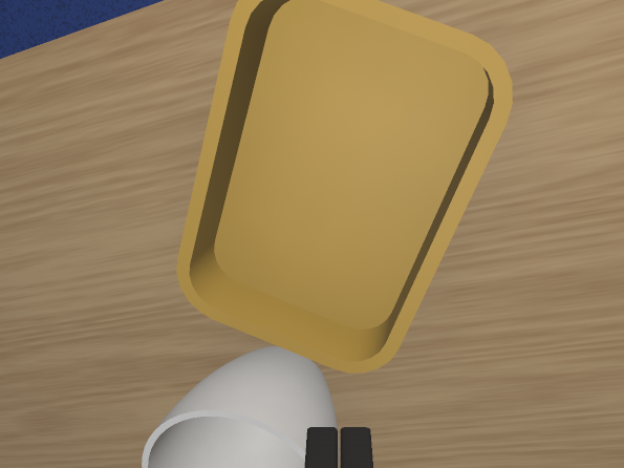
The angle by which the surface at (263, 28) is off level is 89 degrees.
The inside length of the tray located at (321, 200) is 149 millimeters.
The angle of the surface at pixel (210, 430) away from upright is 15 degrees.
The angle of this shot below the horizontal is 65 degrees.
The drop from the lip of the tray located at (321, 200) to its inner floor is 31 millimeters.
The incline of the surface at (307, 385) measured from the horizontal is 76 degrees.
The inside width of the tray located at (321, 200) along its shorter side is 102 millimeters.
